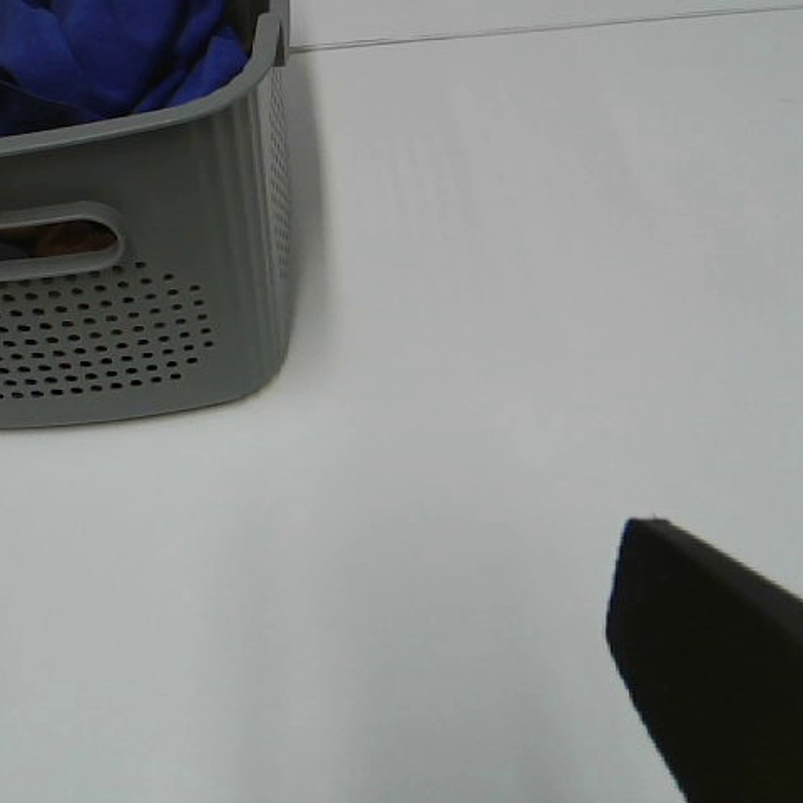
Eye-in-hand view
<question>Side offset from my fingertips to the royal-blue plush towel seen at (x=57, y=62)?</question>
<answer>Approximately 13.0 cm left.</answer>
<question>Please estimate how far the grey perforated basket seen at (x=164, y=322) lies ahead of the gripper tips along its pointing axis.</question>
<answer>27.1 cm ahead.</answer>
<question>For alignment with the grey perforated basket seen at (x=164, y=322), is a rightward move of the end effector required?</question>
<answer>no</answer>
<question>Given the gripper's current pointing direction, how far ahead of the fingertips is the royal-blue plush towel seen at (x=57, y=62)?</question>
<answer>Still 42.6 cm.</answer>
